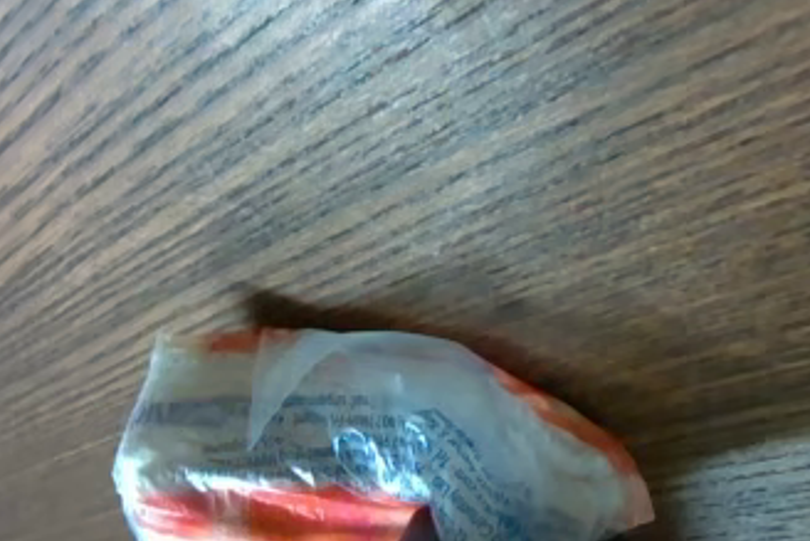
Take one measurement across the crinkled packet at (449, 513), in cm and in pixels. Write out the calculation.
True size ≈ 6.7 cm
Edge pixels: (127, 513), (650, 513)
Size in pixels = 650 − 127 = 523 px
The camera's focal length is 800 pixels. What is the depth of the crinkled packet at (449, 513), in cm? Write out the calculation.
Distance = focal length × true size / size in pixels = 800 × 6.7 / 523 = 10.2 cm
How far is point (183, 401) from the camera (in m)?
0.10
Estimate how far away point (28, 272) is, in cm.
12.8
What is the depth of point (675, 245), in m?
0.08
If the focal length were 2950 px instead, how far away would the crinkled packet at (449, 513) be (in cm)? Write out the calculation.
Distance = focal length × true size / size in pixels = 2950 × 6.7 / 523 = 37.8 cm
